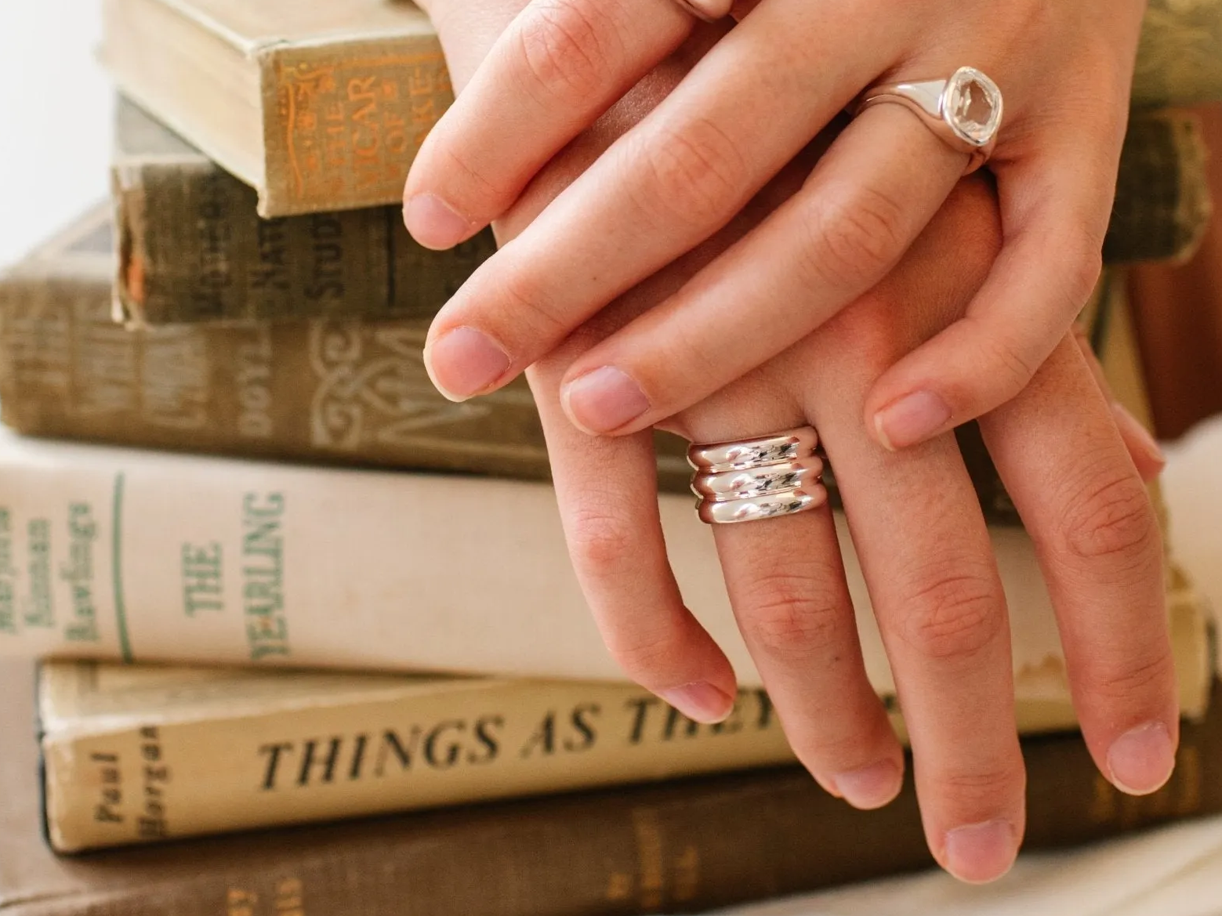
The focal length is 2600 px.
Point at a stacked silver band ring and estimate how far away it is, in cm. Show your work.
Pixel: (758, 477)
Edge pixels: (690, 486), (822, 465)
Apparent size = sqrt((822 - 690)^2 + (486 - 465)^2) = 134 px
True size ≈ 1.9 cm
Depth = focal length * true size / apparent size = 2600 * 1.9 / 134 = 36.9 cm
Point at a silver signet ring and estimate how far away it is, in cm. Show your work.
Pixel: (948, 110)
Edge pixels: (870, 87), (1000, 125)
Apparent size = sqrt((1000 - 870)^2 + (125 - 87)^2) = 135 px
True size ≈ 2.0 cm
Depth = focal length * true size / apparent size = 2600 * 2.0 / 135 = 38.5 cm
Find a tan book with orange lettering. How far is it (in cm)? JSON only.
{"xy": [387, 82], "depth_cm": 41.3}
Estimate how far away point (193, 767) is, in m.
0.439
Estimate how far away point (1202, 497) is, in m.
0.588
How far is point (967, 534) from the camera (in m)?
0.381
